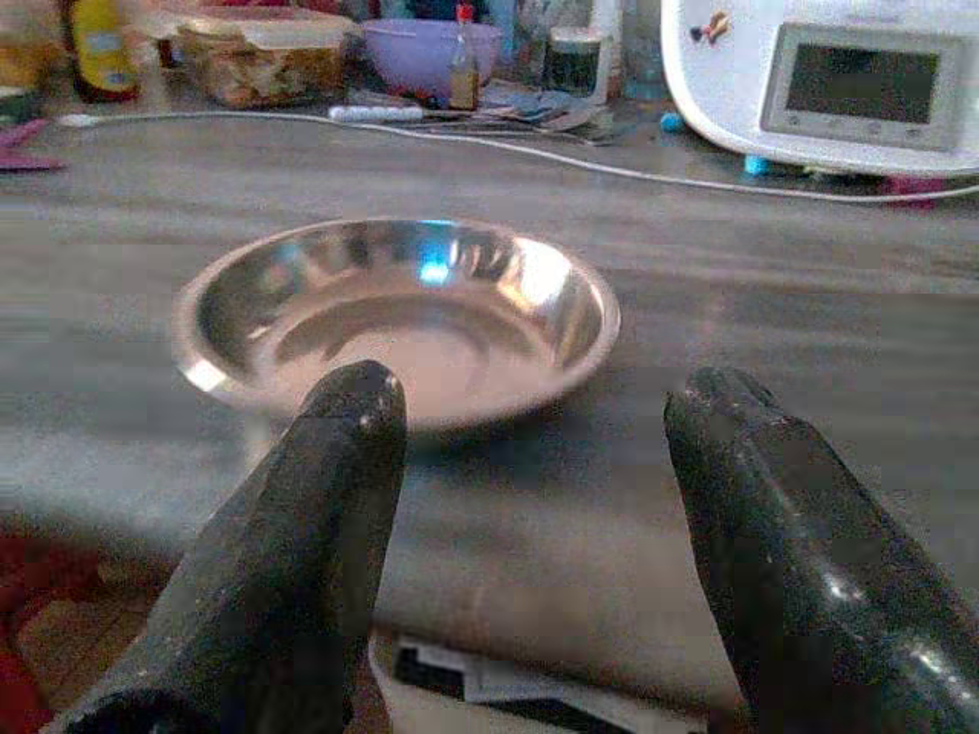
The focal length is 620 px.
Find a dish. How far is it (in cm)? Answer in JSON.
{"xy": [401, 314], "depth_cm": 23.9}
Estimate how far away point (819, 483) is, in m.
0.066
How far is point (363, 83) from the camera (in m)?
0.573
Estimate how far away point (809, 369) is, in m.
0.227
